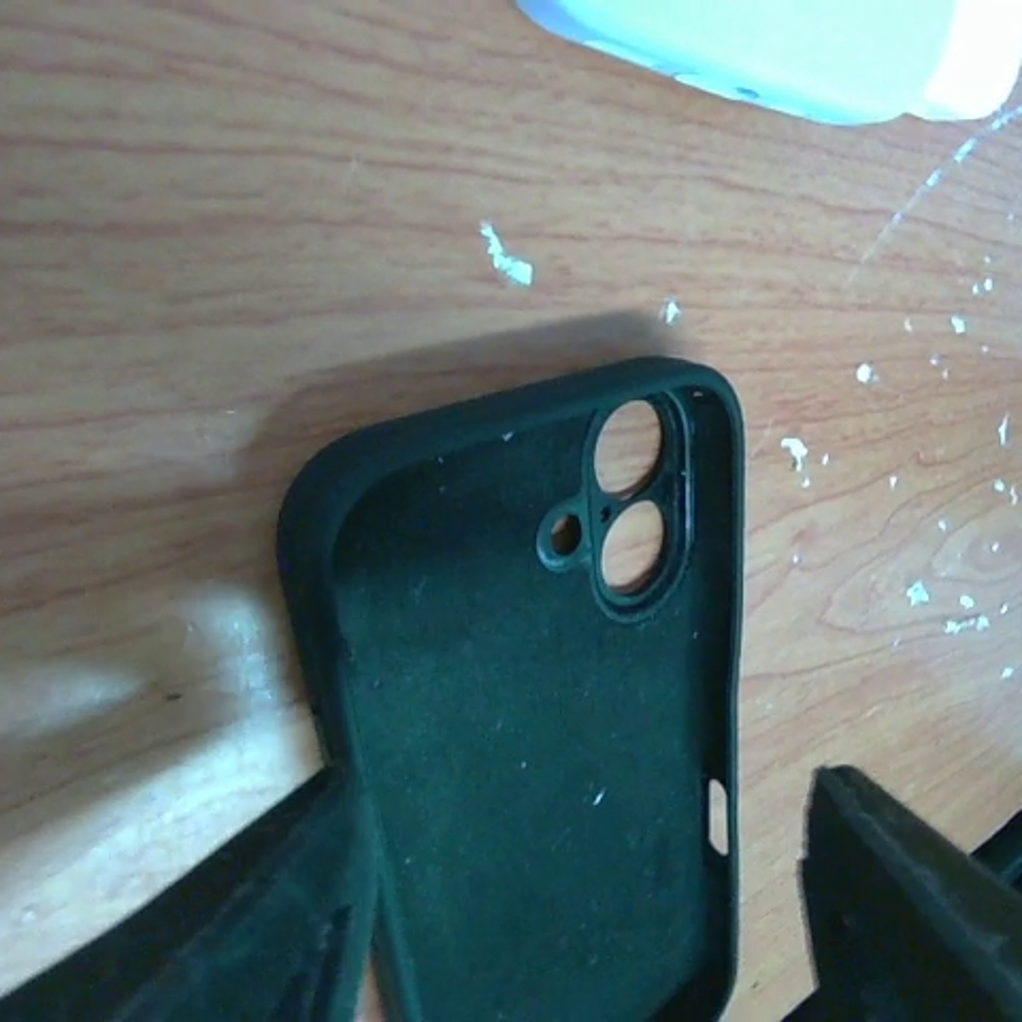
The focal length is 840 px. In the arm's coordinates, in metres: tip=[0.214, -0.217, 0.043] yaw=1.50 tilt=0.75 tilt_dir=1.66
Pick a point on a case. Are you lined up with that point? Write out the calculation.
Case: at (520, 703)
Going straight down, the gripper lands at: (432, 705)
Gap right in the picture ≈ 0.015 m
Gap up in the picture ≈ -0.006 m
Picture right, in the arm's axes = (cos(yaw), sin(yaw)) = (cos(1.50), sin(1.50)) = (0.071, 0.997)
Picture up, in the arm's axes = (-sin(yaw), cos(yaw)) = (-0.997, 0.071)
Move = gap right · picture right + gap up · picture up = 0.015 · (0.071, 0.997) + (-0.006) · (-0.997, 0.071) = (0.007, 0.015) m
Target = tip + move = (0.214, -0.217) + (0.007, 0.015) = (0.221, -0.202) m
Length of the move = √(0.007² + 0.015²) = 0.017 m
Lined up (within 0.02 m)? 0.017 < 0.02, so yes
